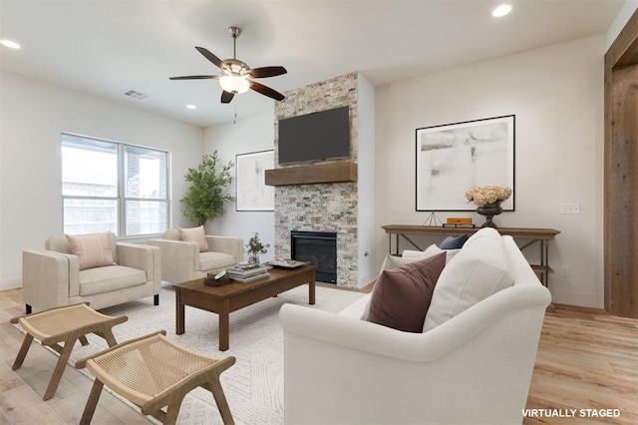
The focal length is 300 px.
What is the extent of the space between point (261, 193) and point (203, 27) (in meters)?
3.05

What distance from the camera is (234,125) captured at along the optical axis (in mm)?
6023

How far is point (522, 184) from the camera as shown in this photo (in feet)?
11.5

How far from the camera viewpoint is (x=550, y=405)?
160 centimetres

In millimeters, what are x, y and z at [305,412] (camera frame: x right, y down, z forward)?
(-49, 727, 1075)

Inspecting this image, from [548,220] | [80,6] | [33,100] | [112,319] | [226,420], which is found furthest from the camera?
[33,100]

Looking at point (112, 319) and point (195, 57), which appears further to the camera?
point (195, 57)

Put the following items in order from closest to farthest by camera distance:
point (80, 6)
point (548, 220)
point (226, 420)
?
point (226, 420)
point (80, 6)
point (548, 220)

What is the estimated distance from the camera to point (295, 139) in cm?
445

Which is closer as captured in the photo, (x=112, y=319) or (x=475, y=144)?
(x=112, y=319)

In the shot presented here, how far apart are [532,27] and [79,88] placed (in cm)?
596

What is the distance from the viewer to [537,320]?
2.85ft

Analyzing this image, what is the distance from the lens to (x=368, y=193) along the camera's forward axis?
4.29m

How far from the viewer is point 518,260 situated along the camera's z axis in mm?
1304

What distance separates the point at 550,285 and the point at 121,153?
664 centimetres

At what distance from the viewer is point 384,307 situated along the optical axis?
1.09 m

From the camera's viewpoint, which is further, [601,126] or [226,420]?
[601,126]

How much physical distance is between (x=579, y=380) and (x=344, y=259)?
2620 mm

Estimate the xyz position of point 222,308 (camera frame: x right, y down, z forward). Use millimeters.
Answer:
(-710, 710, 2182)

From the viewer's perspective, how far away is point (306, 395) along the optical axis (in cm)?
107

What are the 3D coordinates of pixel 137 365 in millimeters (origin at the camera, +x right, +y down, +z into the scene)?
(-859, 723, 1396)

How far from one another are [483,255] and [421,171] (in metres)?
3.22

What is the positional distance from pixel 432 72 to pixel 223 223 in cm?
469
